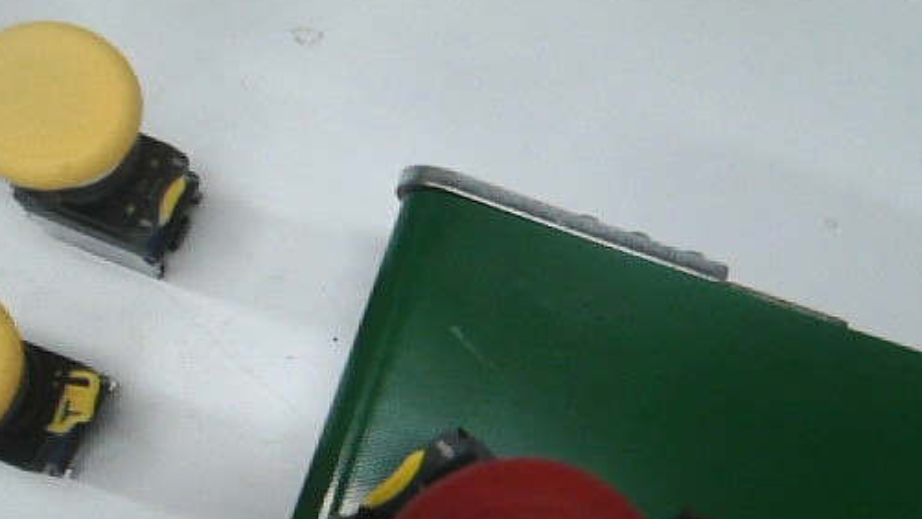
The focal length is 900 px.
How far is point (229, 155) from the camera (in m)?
0.276
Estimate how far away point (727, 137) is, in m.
0.306
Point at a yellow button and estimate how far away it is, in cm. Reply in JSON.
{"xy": [46, 100], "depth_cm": 19.6}
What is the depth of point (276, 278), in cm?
27.1
